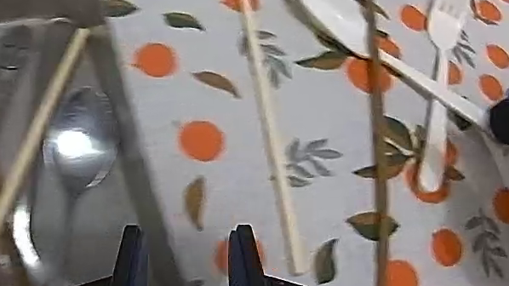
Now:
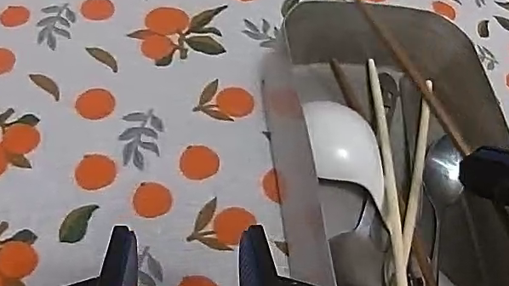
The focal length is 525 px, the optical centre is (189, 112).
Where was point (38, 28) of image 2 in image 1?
out of view
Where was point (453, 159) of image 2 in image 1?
[86, 125]
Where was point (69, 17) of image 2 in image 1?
out of view
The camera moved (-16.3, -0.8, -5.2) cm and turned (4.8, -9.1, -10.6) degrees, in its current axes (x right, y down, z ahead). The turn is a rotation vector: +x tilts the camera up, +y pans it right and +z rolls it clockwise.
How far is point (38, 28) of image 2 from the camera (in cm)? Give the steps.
In image 1: out of view, so can't triangulate
Depth ≈ 31.5 cm
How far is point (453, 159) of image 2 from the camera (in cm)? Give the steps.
In image 1: (86, 125)
Lens distortion: too large to triangulate
Depth ≈ 27.6 cm
